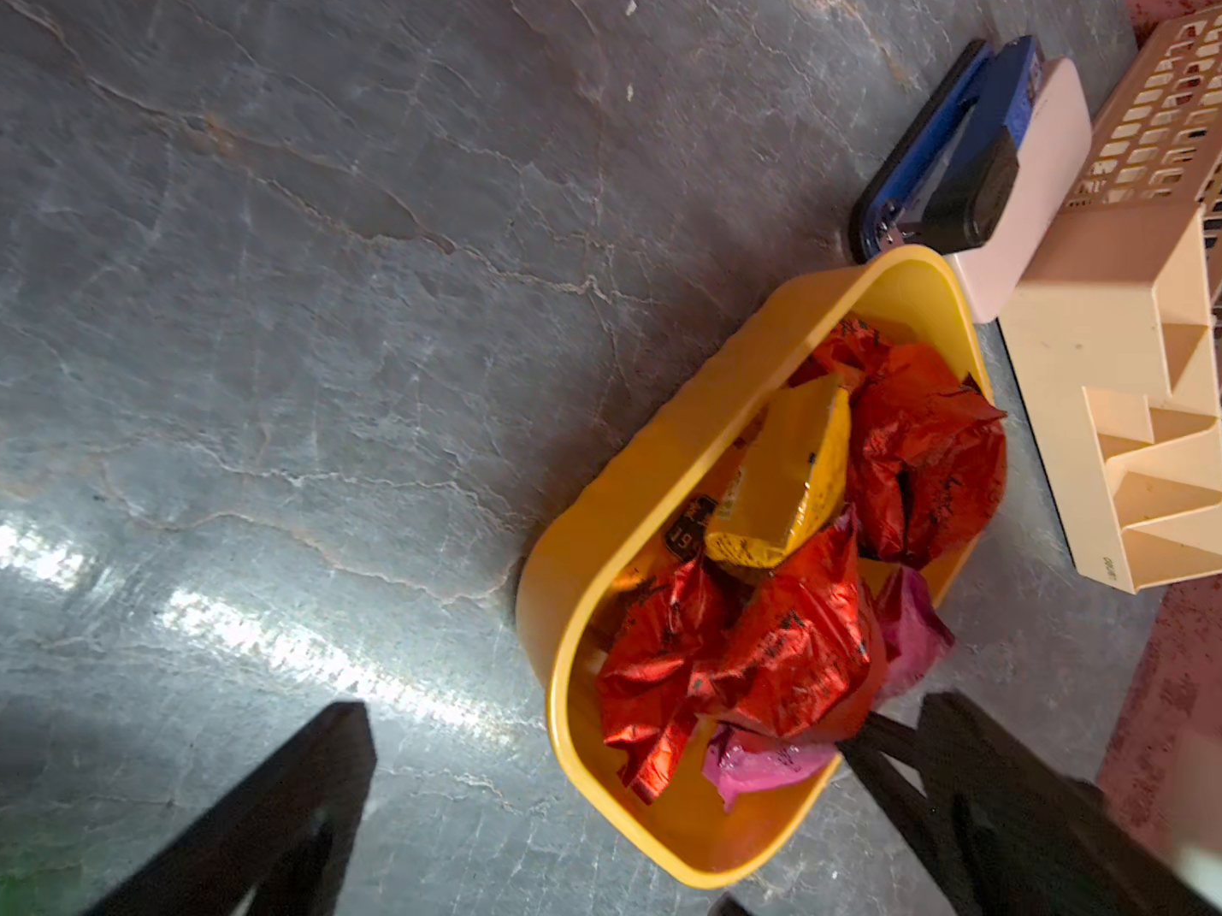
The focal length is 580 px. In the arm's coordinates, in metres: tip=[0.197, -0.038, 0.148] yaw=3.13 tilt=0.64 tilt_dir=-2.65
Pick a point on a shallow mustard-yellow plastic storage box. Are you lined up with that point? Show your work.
Shallow mustard-yellow plastic storage box: pixel (712, 846)
Where the gripper would land, going straight down: (437, 489)
Gap right in the picture: about 0.086 m
Gap up in the picture: about -0.144 m
Picture right, in the arm's axes = (cos(yaw), sin(yaw)) = (cos(3.13), sin(3.13)) = (-1.000, 0.012)
Picture up, in the arm's axes = (-sin(yaw), cos(yaw)) = (-0.012, -1.000)
Move = gap right * picture right + gap up * picture up = 0.086 * (-1.000, 0.012) + (-0.144) * (-0.012, -1.000) = (-0.084, 0.145) m
Target = tip + move = (0.197, -0.038) + (-0.084, 0.145) = (0.113, 0.107) m
Length of the move = sqrt((-0.084)^2 + 0.145^2) = 0.168 m
Lined up (within 0.02 m)? 0.168 >= 0.02, so no
